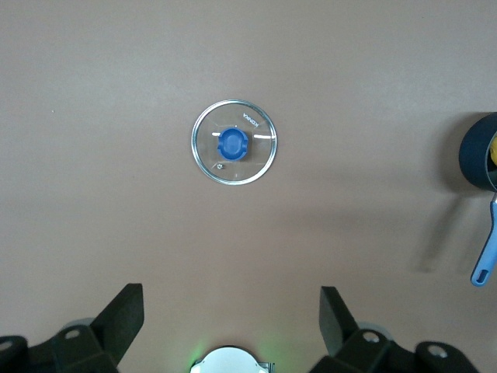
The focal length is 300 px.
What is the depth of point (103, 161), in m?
0.630
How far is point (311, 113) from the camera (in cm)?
60.3
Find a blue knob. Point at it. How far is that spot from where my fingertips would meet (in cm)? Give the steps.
Where the fingertips would meet: pixel (232, 303), depth ≈ 16.4 cm
Blue knob: pixel (234, 140), depth ≈ 55.9 cm
Ahead = object depth − fingertip depth = 55.9 − 16.4 = 39.5 cm
Right of the fingertips ≈ -2.1 cm
Down from the fingertips ≈ -15.4 cm
Distance = √(ahead² + right² + down²) = √(39.5² + (-2.1)² + (-15.4)²) = 42.4 cm
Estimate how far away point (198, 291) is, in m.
0.690
